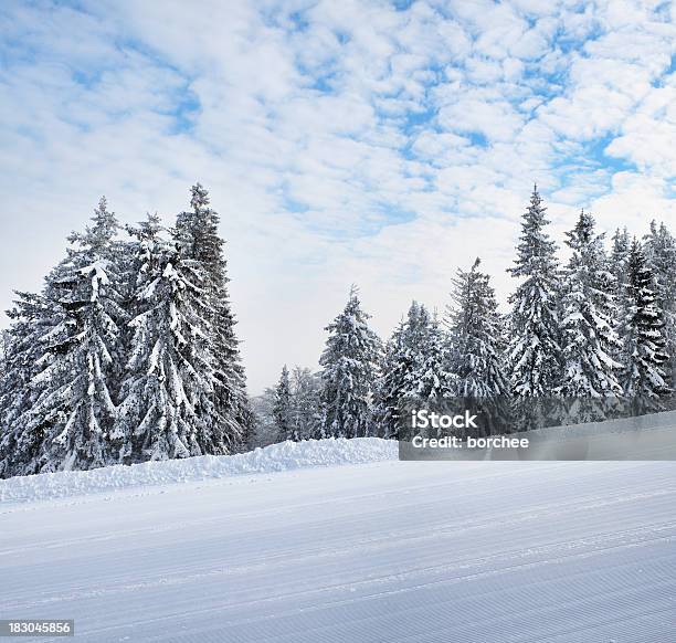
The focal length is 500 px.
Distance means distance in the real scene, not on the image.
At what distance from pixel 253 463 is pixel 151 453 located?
325 inches

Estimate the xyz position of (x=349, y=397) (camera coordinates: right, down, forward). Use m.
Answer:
(0.69, 4.52, 29.67)

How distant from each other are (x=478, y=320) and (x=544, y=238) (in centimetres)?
564

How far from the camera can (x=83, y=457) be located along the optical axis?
68.7ft

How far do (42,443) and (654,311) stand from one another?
32686 mm

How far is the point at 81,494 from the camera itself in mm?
11562

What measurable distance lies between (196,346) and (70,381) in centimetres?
536

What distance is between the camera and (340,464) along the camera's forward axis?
46.1 ft

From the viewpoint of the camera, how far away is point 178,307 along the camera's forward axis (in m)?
21.3

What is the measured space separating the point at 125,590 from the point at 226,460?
28.9ft

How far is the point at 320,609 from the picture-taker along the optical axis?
4160 mm

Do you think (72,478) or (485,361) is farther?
(485,361)

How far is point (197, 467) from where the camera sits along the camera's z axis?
42.7ft

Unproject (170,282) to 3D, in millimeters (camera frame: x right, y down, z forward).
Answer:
(-6975, -1635, 20703)

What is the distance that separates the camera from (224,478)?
1231 centimetres

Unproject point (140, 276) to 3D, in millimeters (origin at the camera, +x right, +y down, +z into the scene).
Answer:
(-8380, -1901, 21109)

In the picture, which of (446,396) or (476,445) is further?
(446,396)

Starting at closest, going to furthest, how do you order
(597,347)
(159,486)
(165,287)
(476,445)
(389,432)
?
(159,486), (476,445), (165,287), (597,347), (389,432)

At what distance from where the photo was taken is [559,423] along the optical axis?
25.2 m

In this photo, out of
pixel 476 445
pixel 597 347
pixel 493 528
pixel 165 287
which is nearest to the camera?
pixel 493 528

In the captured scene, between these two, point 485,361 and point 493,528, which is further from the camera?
point 485,361

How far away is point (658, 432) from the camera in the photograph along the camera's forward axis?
15.9 meters

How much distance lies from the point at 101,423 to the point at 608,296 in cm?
2557
